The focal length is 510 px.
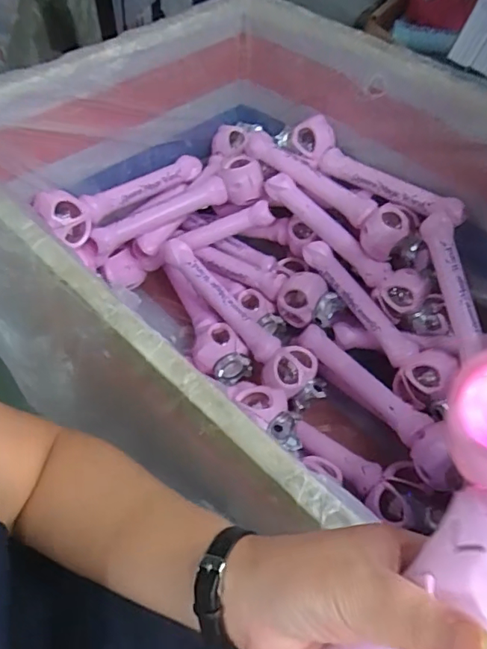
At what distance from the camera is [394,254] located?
0.85 metres

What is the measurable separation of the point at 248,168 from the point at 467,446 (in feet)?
2.54

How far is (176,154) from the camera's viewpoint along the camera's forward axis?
94.9cm

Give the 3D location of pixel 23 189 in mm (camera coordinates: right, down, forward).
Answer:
(-326, -200, 751)

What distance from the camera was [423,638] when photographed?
190 millimetres

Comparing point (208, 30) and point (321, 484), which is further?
point (208, 30)

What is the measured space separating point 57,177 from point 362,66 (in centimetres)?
51.7

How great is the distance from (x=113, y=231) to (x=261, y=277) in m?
0.27

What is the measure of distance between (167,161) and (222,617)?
837 mm

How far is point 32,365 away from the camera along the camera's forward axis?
0.57 meters

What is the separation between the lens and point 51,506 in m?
0.30

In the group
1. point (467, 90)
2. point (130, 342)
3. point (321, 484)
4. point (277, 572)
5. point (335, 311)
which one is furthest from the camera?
point (335, 311)

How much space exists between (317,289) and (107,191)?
0.39 meters

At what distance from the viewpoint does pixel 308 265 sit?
2.990ft

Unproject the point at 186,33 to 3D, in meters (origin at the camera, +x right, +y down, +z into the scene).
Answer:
(-0.092, -0.467, 0.814)

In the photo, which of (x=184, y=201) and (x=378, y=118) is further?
(x=184, y=201)

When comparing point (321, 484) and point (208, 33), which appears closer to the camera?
point (321, 484)

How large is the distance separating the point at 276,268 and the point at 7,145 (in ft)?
1.55

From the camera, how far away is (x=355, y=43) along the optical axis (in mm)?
802

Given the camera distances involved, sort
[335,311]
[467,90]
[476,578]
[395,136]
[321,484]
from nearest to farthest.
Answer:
1. [476,578]
2. [321,484]
3. [467,90]
4. [395,136]
5. [335,311]

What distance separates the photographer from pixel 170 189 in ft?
3.07

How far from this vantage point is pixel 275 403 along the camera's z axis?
28.53 inches

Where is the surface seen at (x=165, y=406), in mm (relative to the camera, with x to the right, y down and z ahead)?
(-71, 75, 460)
